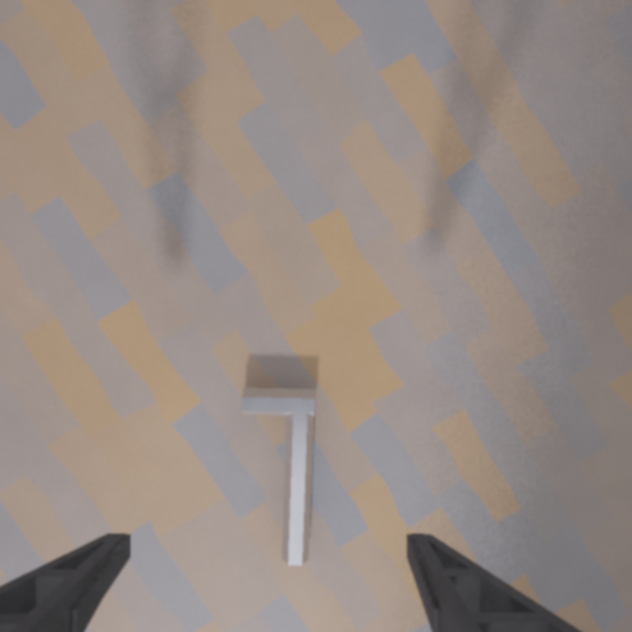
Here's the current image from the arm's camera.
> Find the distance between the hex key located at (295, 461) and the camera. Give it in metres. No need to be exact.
Approximately 0.17 metres.
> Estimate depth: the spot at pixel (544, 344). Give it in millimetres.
Approximately 182 millimetres.
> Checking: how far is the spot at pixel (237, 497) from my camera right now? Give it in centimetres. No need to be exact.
Approximately 18 centimetres.
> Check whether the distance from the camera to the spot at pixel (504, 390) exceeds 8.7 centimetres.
Yes.
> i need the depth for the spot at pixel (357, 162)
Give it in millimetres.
Approximately 174 millimetres.
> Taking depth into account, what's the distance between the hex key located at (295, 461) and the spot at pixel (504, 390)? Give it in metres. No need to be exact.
Approximately 0.07 metres.
